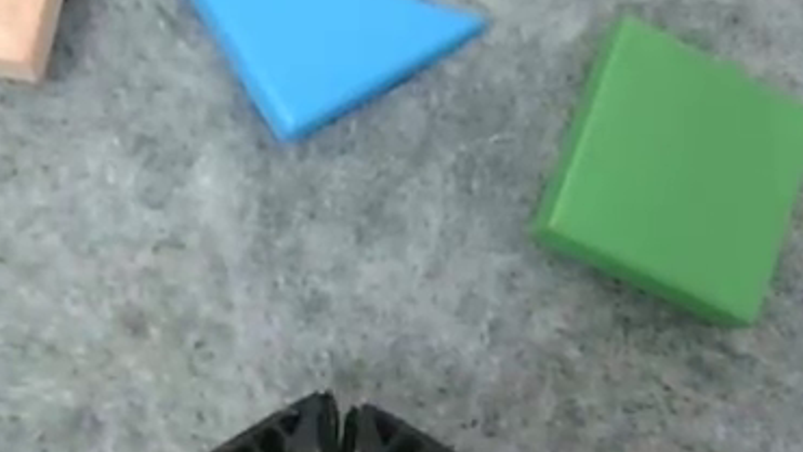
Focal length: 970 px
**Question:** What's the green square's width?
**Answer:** The span of the green square from edge to edge is 36 mm.

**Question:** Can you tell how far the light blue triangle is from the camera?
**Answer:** Measured from the camera, the light blue triangle is 137 mm away.

